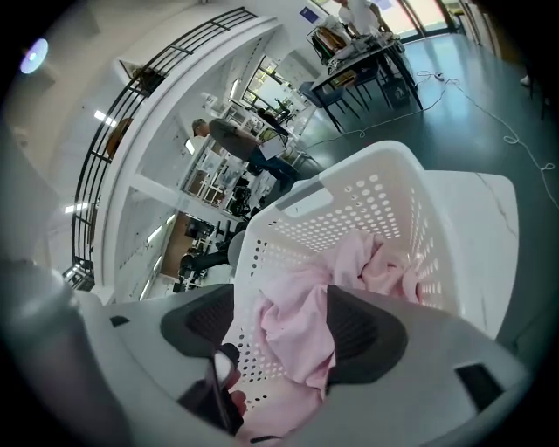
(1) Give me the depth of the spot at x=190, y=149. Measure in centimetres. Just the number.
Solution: 362.5
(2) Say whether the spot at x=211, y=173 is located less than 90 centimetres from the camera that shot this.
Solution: no
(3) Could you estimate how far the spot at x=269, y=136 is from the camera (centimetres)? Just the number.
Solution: 188.1
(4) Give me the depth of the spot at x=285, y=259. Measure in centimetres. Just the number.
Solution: 29.7
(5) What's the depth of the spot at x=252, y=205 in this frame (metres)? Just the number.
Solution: 2.876
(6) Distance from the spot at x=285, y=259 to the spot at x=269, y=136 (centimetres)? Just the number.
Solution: 215.1
